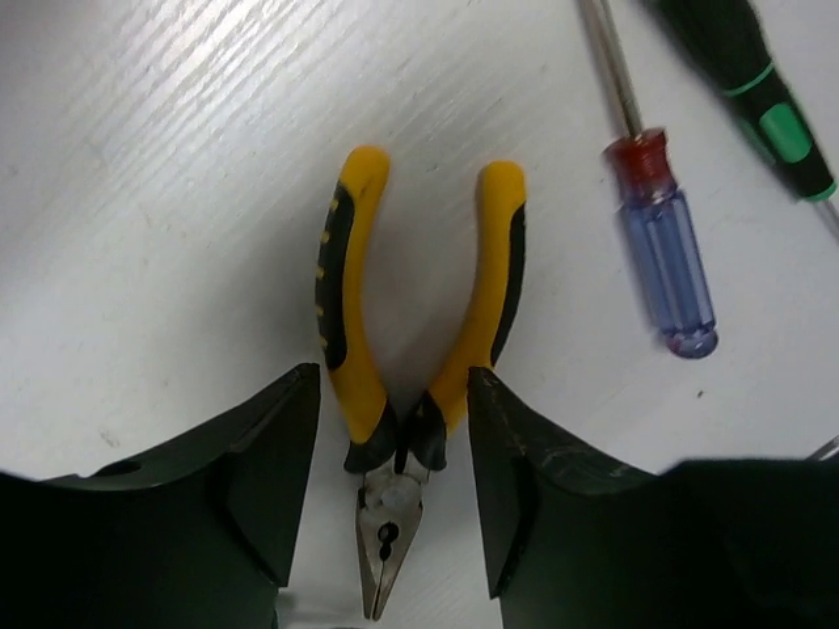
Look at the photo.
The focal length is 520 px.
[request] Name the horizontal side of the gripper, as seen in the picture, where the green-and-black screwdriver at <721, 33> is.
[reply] Right.
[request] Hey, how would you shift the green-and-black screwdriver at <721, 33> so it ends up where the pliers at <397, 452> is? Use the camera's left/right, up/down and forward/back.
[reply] Left by 8.2 centimeters / down by 11.5 centimeters / forward by 3.7 centimeters.
